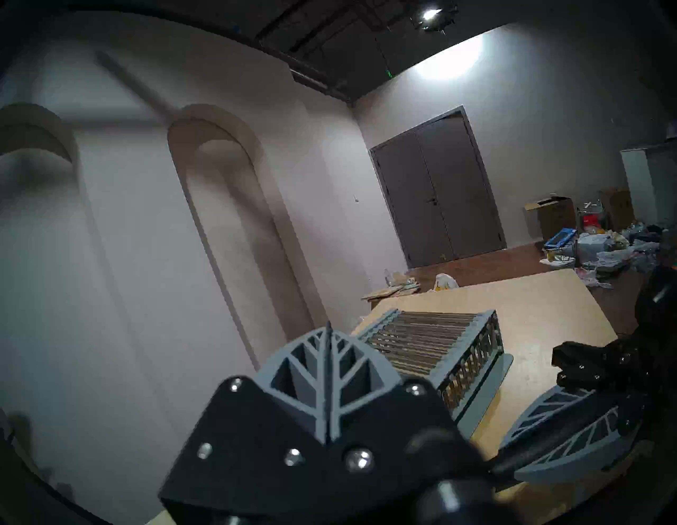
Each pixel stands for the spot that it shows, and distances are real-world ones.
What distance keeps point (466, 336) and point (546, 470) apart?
294mm

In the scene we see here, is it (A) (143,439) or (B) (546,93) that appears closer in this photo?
(A) (143,439)

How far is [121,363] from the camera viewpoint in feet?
3.653

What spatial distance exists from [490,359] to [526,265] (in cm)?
297.7

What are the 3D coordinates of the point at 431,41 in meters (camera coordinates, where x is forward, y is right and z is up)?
(3.395, 1.538, 3.369)

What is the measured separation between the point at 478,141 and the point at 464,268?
180.9 cm

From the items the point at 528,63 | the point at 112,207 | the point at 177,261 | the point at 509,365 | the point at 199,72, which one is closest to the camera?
the point at 509,365

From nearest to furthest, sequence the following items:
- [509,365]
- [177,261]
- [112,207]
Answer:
[509,365] < [112,207] < [177,261]

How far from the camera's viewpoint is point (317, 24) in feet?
10.275

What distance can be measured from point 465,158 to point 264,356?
3.637 metres

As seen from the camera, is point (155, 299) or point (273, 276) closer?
point (155, 299)

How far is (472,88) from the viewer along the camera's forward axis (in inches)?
125.61

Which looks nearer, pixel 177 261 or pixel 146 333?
pixel 146 333

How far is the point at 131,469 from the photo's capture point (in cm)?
97.6

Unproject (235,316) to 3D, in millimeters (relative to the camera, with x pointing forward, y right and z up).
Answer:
(1706, -652, -379)

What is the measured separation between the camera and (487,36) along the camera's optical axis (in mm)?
2834

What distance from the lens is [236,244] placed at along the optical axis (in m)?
1.846

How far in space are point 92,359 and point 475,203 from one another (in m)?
4.321

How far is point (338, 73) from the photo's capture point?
13.804 ft

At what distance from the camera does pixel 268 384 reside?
7.1 cm

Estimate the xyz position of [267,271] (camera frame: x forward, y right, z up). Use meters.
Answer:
(2.013, -0.512, -0.085)

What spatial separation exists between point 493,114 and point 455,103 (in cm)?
55.2

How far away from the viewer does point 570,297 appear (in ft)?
1.595
